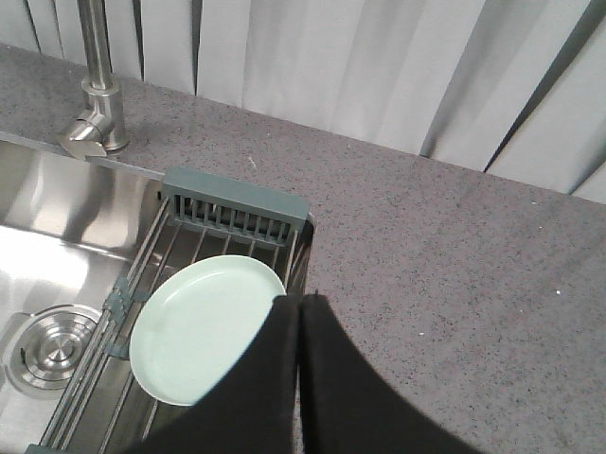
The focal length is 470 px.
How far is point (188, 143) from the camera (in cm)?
64.9
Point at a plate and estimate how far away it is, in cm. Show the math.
Position in the image: (199, 322)
Endpoints: (147, 391), (247, 257)
Size in pixels = √((247 − 147)² + (391 − 257)²) = 167 px
Physical size ≈ 17.6 cm
Depth = focal length × physical size / size in pixels = 470 × 17.6 / 167 = 49.5 cm
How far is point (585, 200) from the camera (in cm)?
74.3
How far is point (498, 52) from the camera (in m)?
0.603
